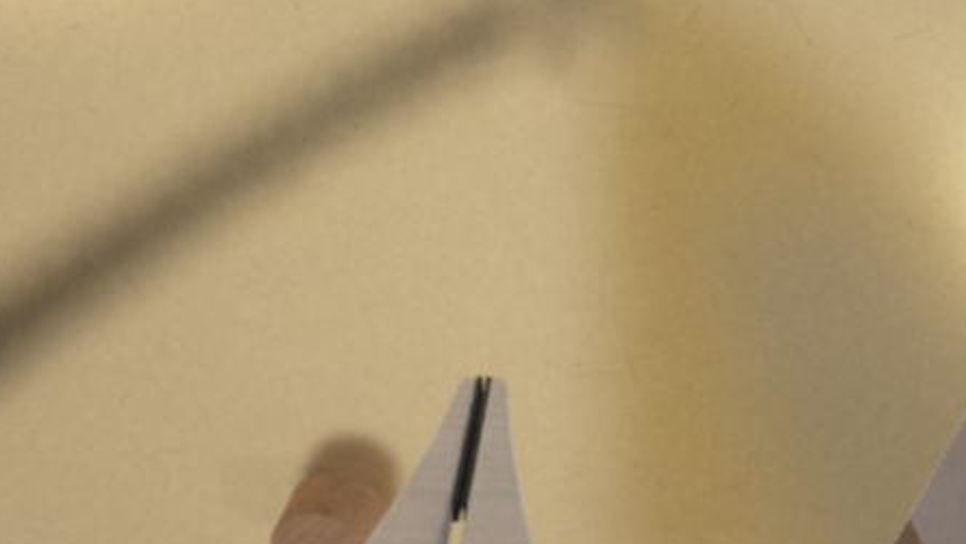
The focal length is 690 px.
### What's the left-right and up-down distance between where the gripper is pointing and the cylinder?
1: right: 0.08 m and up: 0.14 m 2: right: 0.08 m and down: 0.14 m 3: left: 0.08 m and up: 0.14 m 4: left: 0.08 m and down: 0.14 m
4: left: 0.08 m and down: 0.14 m

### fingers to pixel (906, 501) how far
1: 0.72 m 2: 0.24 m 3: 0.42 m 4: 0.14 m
2: 0.24 m

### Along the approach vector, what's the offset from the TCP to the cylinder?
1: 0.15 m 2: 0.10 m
2: 0.10 m

